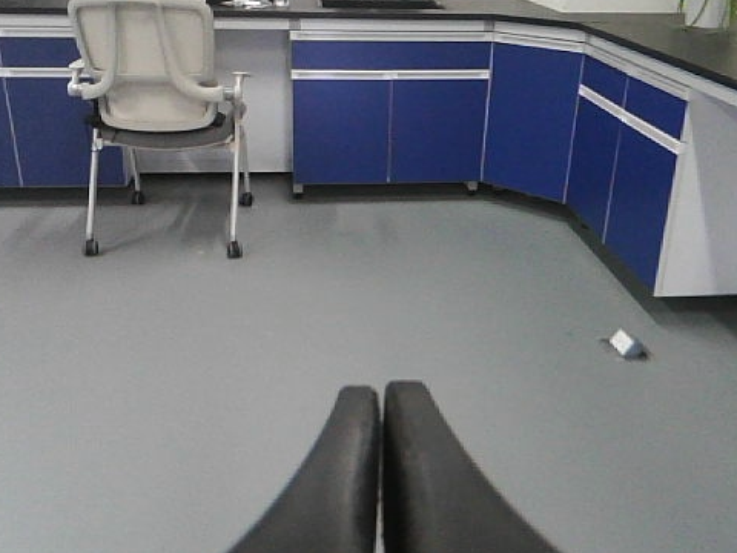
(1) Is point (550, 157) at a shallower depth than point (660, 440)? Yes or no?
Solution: No
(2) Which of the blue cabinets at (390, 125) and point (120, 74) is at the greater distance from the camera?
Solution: The blue cabinets at (390, 125)
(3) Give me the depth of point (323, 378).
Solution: 1.90 m
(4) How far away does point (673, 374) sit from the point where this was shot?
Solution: 1.94 m
